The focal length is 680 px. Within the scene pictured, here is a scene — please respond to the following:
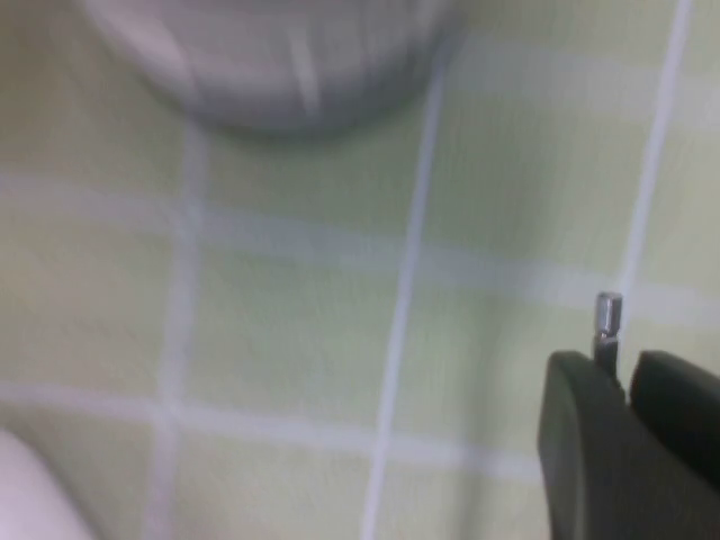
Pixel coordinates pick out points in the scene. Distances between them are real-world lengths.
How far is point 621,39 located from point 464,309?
7.1 centimetres

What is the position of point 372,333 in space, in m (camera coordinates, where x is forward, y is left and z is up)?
(0.161, -0.004, -0.012)

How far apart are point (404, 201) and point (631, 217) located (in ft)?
0.171

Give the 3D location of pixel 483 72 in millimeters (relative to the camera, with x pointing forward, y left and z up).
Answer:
(156, -28, 48)

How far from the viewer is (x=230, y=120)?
15.6 cm

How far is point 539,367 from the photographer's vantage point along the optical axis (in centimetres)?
16.2

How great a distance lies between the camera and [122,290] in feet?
0.524

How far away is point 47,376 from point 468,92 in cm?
11.7

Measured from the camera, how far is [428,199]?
156 mm

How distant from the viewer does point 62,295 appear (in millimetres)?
159

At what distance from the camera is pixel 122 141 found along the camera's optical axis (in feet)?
0.513

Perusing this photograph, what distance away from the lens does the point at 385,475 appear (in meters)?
0.163

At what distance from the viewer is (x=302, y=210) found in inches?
6.15

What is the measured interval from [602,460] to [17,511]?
0.133m

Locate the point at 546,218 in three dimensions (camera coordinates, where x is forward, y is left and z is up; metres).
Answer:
(0.156, -0.043, 0.015)

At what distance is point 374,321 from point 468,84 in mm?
58

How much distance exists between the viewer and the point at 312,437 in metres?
0.162

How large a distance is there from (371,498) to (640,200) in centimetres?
9.3
